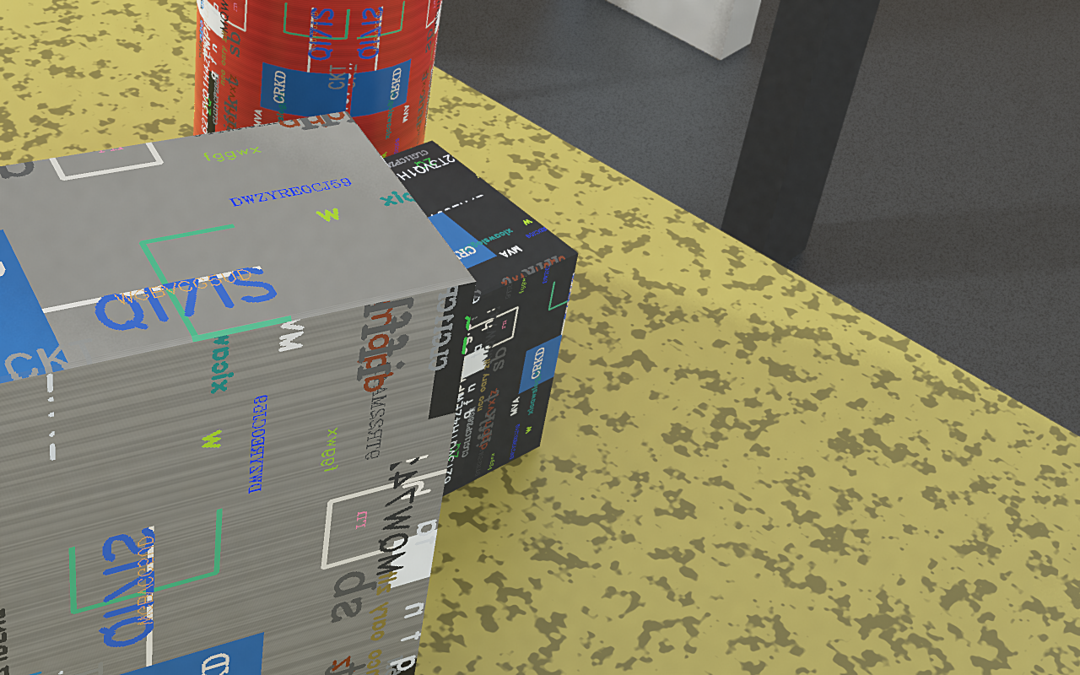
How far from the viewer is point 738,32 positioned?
263.2cm

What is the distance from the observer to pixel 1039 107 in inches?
105.08

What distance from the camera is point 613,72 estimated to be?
101.04 inches

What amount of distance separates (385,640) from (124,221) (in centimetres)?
11.7

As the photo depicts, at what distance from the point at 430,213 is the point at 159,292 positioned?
204 mm

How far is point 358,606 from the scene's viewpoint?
0.385 metres

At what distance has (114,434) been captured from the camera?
0.318m

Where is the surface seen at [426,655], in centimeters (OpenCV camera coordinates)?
(-3.1, 8.8, 49.4)

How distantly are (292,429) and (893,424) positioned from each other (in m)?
0.309

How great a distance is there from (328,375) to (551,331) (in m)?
0.200

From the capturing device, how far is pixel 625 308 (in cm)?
62.8

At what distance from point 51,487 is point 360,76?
0.248 m

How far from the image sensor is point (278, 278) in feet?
1.081

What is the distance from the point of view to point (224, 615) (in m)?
0.365

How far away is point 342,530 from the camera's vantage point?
36.6cm

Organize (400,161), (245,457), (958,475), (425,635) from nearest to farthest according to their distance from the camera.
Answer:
1. (245,457)
2. (425,635)
3. (400,161)
4. (958,475)

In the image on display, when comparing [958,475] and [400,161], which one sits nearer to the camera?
[400,161]

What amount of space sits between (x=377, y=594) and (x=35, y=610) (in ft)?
0.254

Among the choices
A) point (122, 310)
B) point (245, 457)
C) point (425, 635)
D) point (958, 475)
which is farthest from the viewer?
point (958, 475)

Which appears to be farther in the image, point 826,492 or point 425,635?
point 826,492

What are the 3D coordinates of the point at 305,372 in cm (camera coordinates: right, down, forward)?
(-4.4, 0.7, 33.2)

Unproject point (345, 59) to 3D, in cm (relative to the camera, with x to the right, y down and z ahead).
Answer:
(-5.8, -8.3, 53.5)

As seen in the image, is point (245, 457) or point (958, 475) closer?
point (245, 457)
